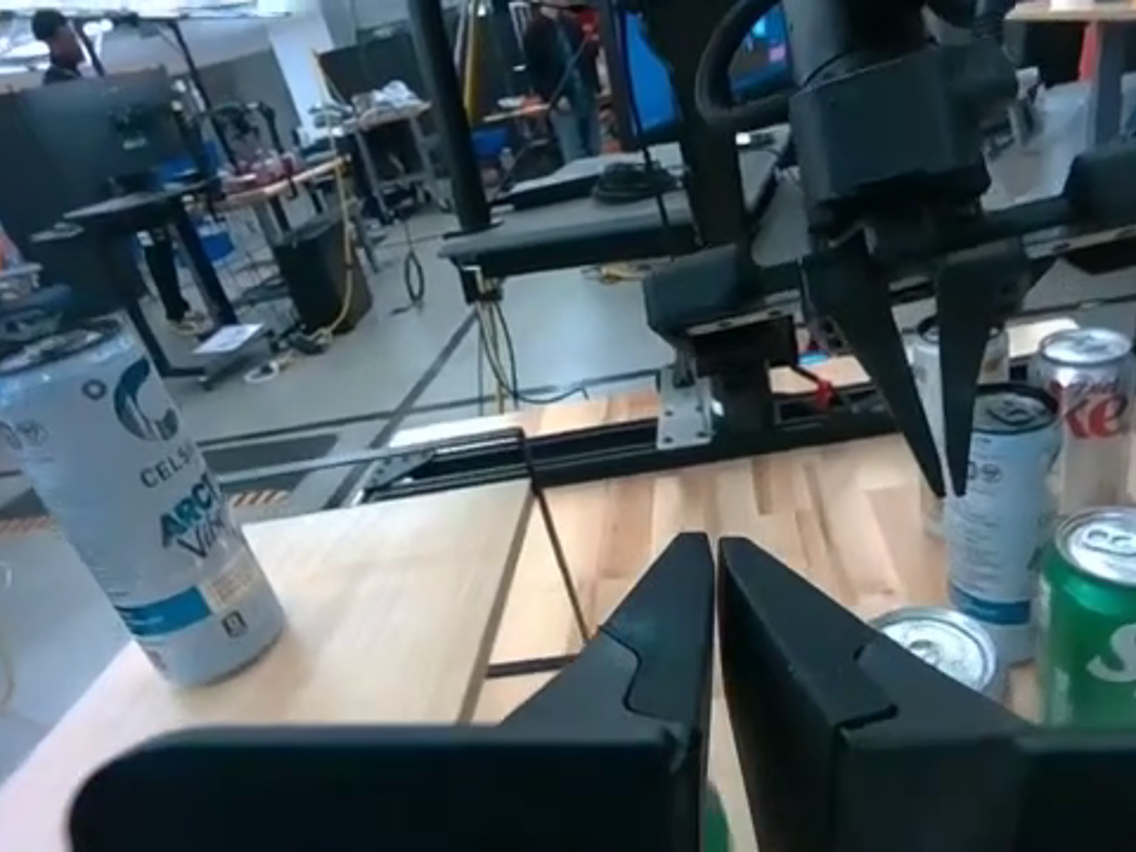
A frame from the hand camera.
Question: Which direction would be a mistaken instruction for sliding from the tall can at pixel [72, 394] over to the red can at pixel [1087, 370] in this image, left or right?
Answer: left

Question: Drawing a vertical line through the green can at pixel [1122, 590], how many of the tall can at pixel [72, 394] and the green can at pixel [1122, 590] lie strictly to its left in the picture: one or none?
Answer: one

Question: Reading the image line by line, starting at the top like a page of text, which of the red can at pixel [1087, 370] or the green can at pixel [1122, 590] comes earlier?
Answer: the red can

Question: Which of the tall can at pixel [72, 394] or the green can at pixel [1122, 590] leaves more empty space between itself and the top of the image?
Answer: the green can

